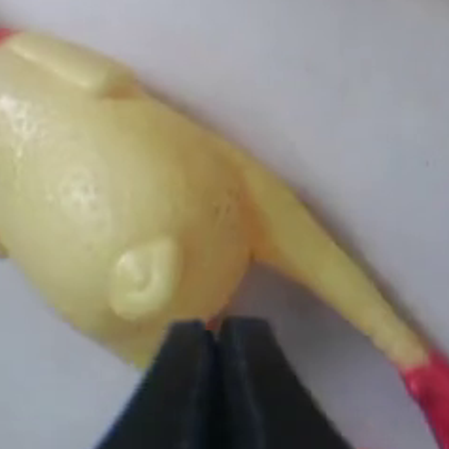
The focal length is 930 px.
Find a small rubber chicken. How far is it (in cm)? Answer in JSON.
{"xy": [127, 208], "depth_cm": 27.3}
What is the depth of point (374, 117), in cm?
33.0
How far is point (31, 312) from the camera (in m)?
0.37
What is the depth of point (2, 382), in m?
0.37
